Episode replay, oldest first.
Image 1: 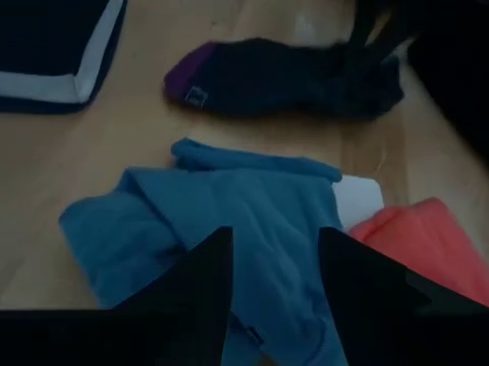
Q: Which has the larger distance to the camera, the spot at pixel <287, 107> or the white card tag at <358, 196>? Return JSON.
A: {"result": "spot at pixel <287, 107>"}
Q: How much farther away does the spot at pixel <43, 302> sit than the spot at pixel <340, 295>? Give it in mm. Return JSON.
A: {"result_mm": 39}
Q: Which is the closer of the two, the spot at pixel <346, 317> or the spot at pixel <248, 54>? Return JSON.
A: {"result": "spot at pixel <346, 317>"}
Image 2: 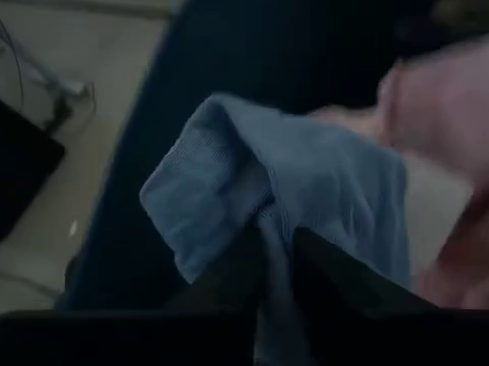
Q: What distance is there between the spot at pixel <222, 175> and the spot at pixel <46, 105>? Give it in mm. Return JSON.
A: {"result_mm": 2559}
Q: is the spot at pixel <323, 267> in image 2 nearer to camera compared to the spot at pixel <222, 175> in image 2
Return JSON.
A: {"result": true}
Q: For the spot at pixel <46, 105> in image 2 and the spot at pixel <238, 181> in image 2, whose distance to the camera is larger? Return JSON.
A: {"result": "spot at pixel <46, 105> in image 2"}
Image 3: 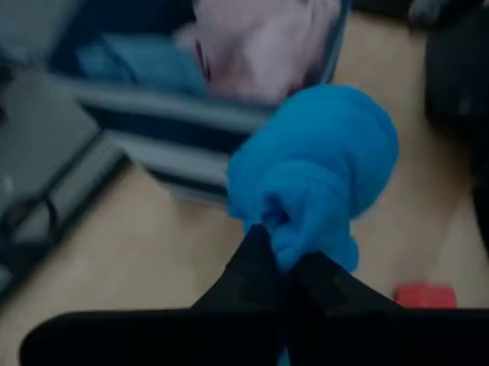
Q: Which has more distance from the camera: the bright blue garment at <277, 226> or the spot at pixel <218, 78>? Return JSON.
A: {"result": "spot at pixel <218, 78>"}
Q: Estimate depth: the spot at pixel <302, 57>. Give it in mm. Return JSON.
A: {"result_mm": 311}
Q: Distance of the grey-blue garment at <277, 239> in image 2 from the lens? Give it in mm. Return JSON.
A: {"result_mm": 96}
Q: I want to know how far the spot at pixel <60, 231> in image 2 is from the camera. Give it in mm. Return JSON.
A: {"result_mm": 1635}
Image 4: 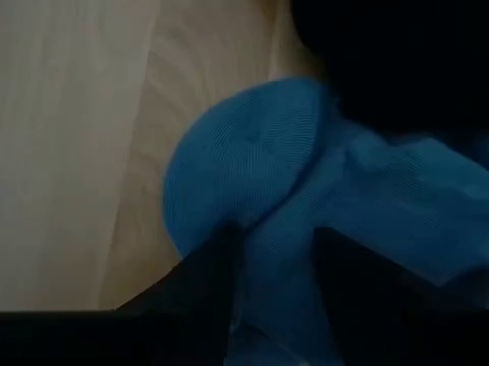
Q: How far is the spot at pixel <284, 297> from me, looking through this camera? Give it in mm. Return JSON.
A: {"result_mm": 94}
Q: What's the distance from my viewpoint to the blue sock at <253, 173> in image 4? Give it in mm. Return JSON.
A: {"result_mm": 92}
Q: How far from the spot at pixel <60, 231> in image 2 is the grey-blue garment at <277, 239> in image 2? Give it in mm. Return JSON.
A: {"result_mm": 1809}
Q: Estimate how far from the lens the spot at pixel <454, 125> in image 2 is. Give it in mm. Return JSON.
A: {"result_mm": 149}
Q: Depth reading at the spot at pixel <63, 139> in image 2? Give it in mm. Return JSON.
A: {"result_mm": 1992}
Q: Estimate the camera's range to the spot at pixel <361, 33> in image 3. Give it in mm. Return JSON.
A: {"result_mm": 640}
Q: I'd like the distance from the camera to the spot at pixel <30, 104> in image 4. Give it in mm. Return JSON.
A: {"result_mm": 99}
